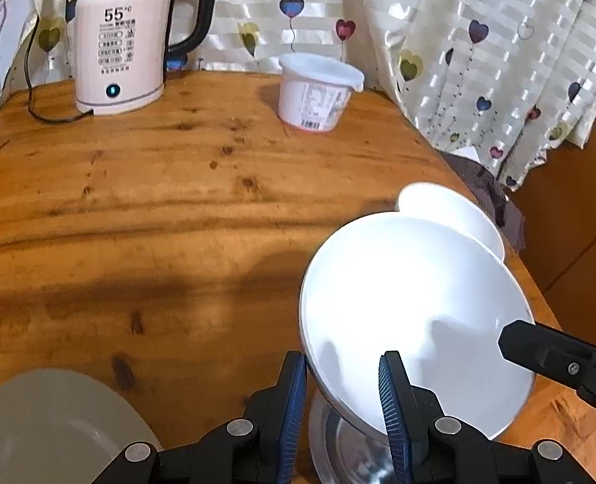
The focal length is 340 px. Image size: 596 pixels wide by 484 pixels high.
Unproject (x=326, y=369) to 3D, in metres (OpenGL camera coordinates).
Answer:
(0.010, -0.049, -0.125)

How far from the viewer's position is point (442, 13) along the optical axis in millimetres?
530

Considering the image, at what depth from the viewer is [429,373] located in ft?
0.489

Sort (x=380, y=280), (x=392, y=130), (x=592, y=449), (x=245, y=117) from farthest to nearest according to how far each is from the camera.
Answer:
(x=392, y=130) → (x=245, y=117) → (x=592, y=449) → (x=380, y=280)

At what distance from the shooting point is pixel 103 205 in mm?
290

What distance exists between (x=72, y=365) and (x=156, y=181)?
0.201m

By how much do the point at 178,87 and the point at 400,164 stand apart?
0.369 metres

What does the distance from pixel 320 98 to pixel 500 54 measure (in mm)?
638

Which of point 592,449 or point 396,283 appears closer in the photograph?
point 396,283

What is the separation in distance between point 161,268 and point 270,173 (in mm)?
168

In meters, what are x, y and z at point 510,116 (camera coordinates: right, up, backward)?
(0.585, 0.375, -0.783)

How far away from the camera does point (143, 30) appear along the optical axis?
349mm

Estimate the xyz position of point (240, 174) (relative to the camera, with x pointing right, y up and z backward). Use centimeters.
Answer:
(-6.3, 7.2, -35.8)

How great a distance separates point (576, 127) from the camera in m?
0.698

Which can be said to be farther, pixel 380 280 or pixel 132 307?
pixel 132 307

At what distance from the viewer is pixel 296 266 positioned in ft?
0.947

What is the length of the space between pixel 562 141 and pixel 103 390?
1120 millimetres

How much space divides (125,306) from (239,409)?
0.114 metres

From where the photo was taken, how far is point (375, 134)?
1.653 ft

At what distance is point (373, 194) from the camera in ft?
1.270

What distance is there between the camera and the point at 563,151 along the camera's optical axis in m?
0.771

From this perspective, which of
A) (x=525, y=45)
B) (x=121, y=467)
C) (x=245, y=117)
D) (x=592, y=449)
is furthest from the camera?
(x=525, y=45)

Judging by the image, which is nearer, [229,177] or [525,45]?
[229,177]
